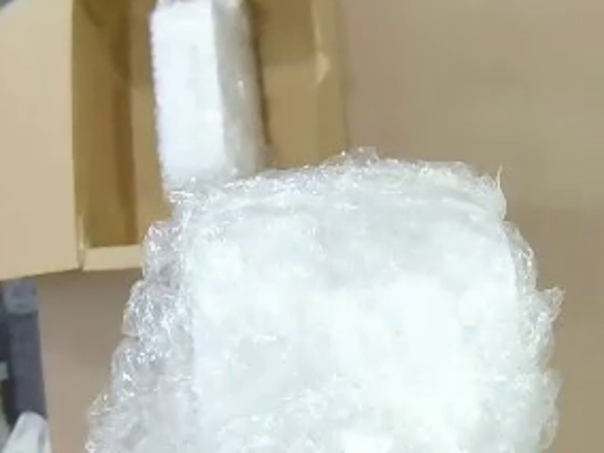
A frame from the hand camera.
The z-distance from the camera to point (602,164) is 52.1 cm.
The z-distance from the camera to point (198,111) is 53.4 cm.
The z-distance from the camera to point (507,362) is 10.3 cm.
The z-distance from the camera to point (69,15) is 57.0 cm.
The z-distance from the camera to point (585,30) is 53.0 cm.
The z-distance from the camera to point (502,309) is 10.5 cm.
